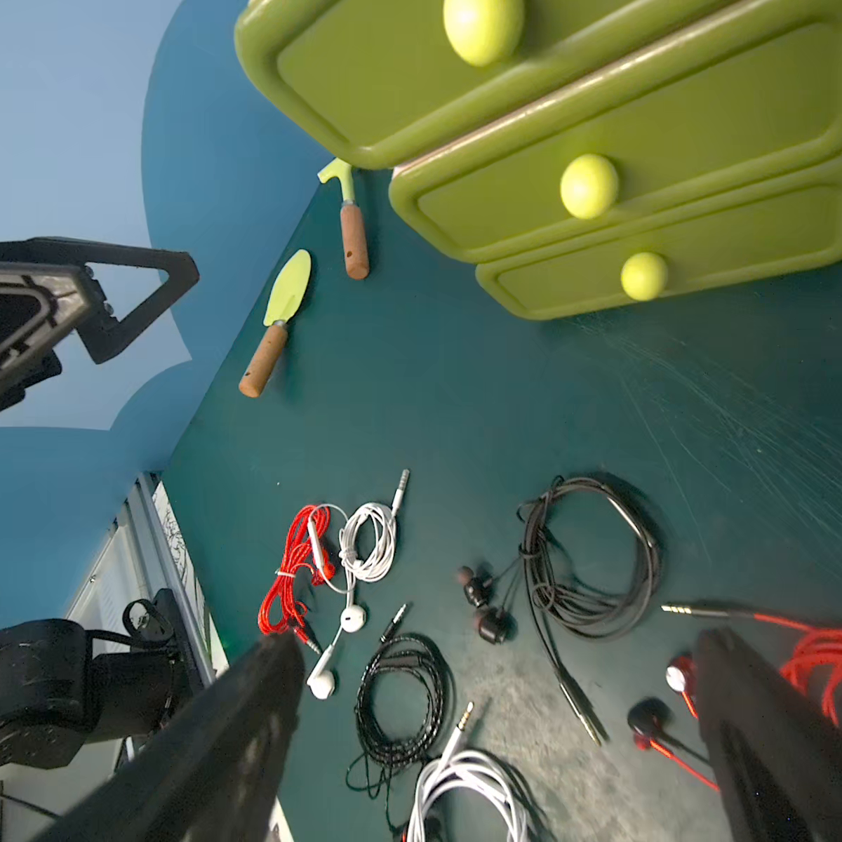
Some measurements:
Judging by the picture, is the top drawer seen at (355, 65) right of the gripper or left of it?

Left.

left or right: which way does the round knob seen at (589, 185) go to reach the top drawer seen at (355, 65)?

Left.

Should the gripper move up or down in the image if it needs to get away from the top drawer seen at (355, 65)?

Down.

